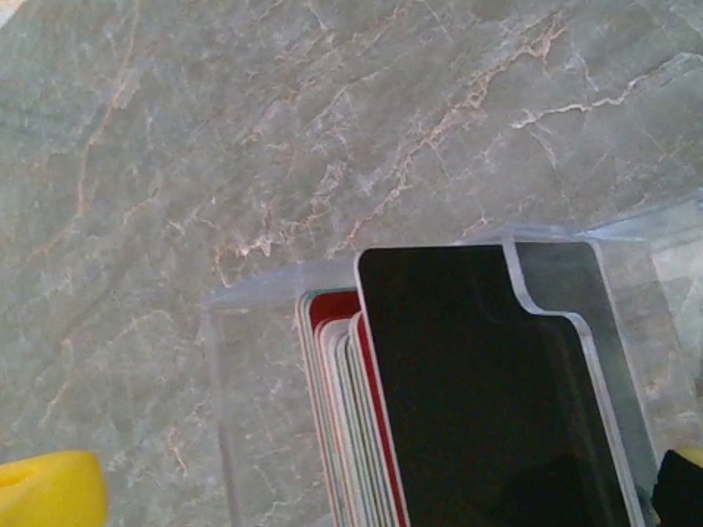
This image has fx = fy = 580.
The estimated depth of the spot at pixel column 304, row 148 from the camera is 22 centimetres.
Along the camera's viewing axis, the spot at pixel column 545, row 69 is 16 centimetres out.
In the comparison between the spot at pixel column 640, row 385 and the spot at pixel column 87, row 90, the closer to the camera is the spot at pixel column 640, row 385.
Comparing how far the spot at pixel column 203, row 16 and the spot at pixel column 624, row 185 are from the camera, the farther is the spot at pixel column 203, row 16.
